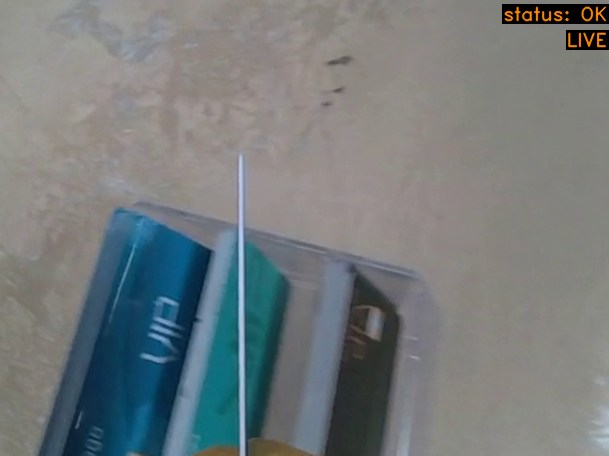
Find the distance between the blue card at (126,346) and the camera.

About 6.9 in

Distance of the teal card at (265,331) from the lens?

About 8.3 in

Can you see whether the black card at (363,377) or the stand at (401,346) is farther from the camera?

The stand

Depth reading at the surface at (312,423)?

About 7.1 in

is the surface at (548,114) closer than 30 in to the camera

Yep

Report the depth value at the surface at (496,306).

About 10.0 in

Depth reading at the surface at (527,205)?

About 10.7 in

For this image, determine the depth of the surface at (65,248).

About 9.9 in

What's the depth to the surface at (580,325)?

About 10.0 in

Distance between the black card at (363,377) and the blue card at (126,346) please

About 3.2 in

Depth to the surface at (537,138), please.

About 11.2 in

